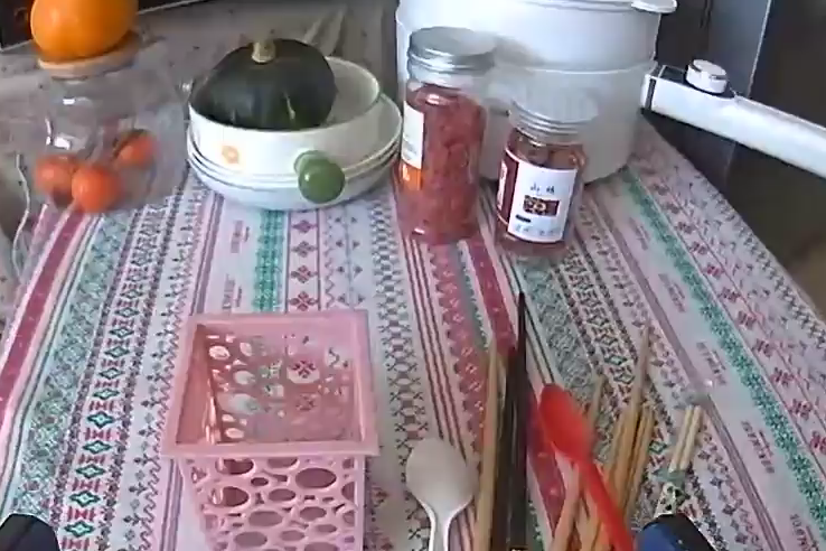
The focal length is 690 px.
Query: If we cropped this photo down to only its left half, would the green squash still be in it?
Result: yes
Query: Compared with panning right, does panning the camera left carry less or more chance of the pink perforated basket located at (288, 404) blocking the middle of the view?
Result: more
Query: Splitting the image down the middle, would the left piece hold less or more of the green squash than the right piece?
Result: more
